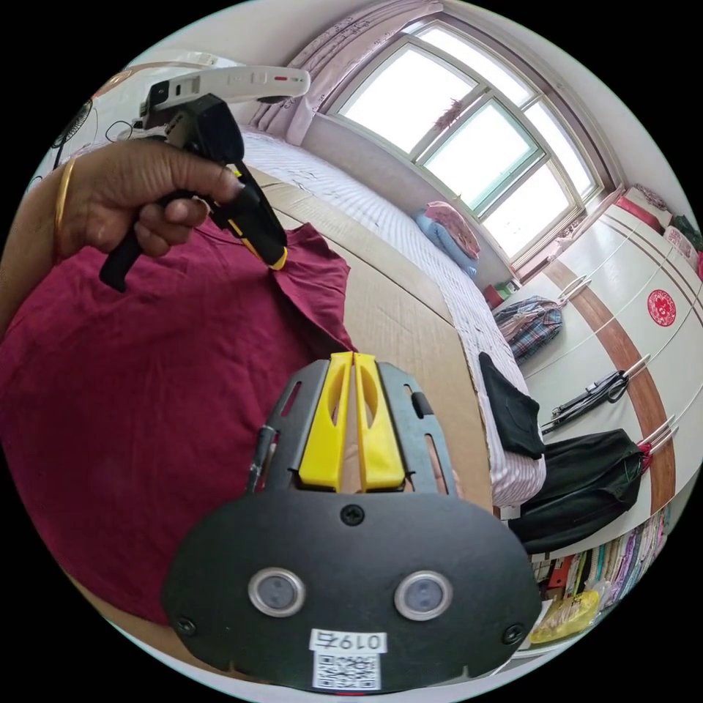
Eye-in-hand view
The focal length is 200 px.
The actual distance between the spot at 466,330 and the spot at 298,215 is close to 46 inches.
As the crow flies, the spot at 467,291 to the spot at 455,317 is 44 inches.
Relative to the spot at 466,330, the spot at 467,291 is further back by 31 inches.
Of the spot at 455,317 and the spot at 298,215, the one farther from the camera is the spot at 455,317.
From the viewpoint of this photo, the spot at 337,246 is 28 inches away.
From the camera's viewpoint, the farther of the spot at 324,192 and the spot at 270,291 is the spot at 324,192.
